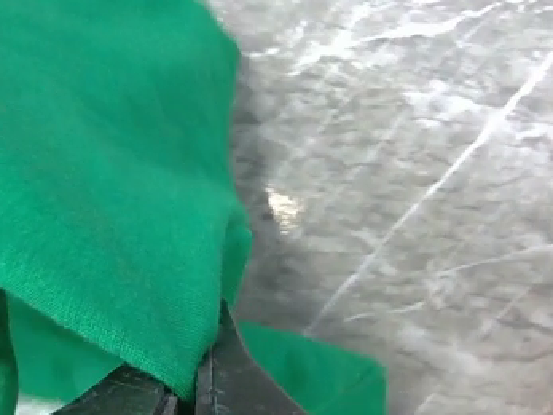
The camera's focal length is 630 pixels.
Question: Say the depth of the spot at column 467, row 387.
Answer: about 35.1 centimeters

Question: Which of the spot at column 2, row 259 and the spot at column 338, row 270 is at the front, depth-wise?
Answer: the spot at column 2, row 259

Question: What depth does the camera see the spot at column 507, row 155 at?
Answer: about 37.2 centimeters

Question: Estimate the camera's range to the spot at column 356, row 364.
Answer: about 34.5 centimeters

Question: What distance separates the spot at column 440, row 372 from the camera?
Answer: about 35.4 centimeters

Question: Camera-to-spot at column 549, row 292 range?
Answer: about 35.6 centimeters

